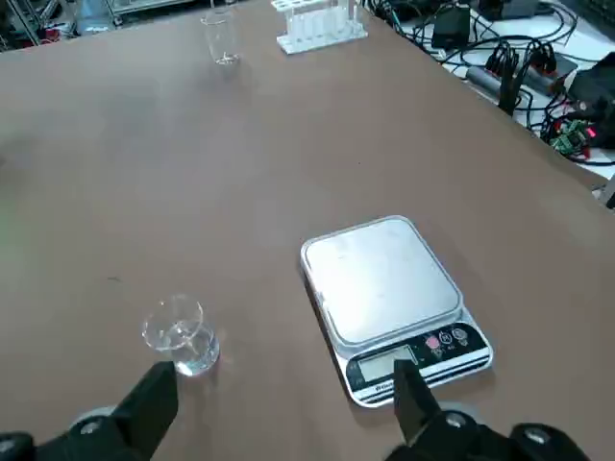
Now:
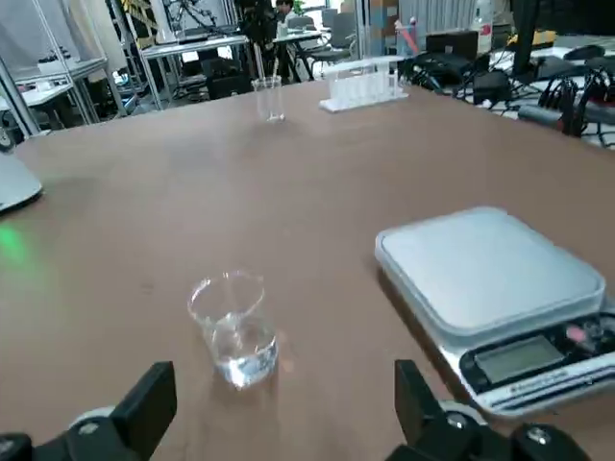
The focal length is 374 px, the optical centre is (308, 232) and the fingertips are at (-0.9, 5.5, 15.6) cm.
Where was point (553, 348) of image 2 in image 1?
[414, 354]
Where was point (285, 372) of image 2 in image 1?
[225, 365]
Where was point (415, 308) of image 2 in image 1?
[323, 318]
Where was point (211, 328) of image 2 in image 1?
[165, 338]
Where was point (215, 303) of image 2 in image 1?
[165, 317]
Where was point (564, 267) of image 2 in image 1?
[436, 286]
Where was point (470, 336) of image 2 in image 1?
[356, 347]
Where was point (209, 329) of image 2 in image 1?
[163, 341]
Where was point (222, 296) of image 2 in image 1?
[170, 312]
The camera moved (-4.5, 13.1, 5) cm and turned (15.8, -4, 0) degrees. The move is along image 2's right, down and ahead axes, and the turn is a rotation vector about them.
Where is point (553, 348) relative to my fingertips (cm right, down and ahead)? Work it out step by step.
Match in image 1: (414, 354)
Lens distortion: small
Corrected for the turn = (414, 354) rotated by (-15.8, 4, 0) degrees = (461, 488)
Shift in y = 488 - 348 = 140 px
Pixels from centre = 488 - 232 = 256 px
Depth = (focal length × move down - pixels from centre × move ahead) / shift = (374 × 13.1 - 256 × 5) / 140 = (4899.4 - 1280) / 140 = 3619.4 / 140 = 25.9 cm
Right of the camera ≈ 17.2 cm
Down from the camera ≈ 8.2 cm
Offset = (right, down, depth) - fingertips = (17.2, 8.2, 25.9) - (-0.9, 5.5, 15.6) = (18.1, 2.7, 10.3) cm
Is that point where the fingertips would close? no
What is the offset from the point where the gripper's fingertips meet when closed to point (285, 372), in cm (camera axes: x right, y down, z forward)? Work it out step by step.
Match in image 1: (225, 365)
Lens distortion: small
Corrected for the turn = (225, 365) rotated by (-15.8, 4, 0) degrees = (242, 494)
Shift in y = 494 - 372 = 122 px
Pixels from centre = 494 - 232 = 262 px
Depth = (focal length × move down - pixels from centre × move ahead) / shift = (374 × 13.1 - 262 × 5) / 122 = (4899.4 - 1310) / 122 = 3589.4 / 122 = 29.4 cm
Right of the camera = (x - centre x) × depth / focal length = (285 - 308) × 29.4 / 374 = -1.8 cm
Down from the camera = (y - centre y) × depth / focal length = (372 - 232) × 29.4 / 374 = 11.0 cm
Offset = (right, down, depth) - fingertips = (-1.8, 11.0, 29.4) - (-0.9, 5.5, 15.6) = (-0.9, 5.5, 13.8) cm
Is that point where the fingertips would close? no
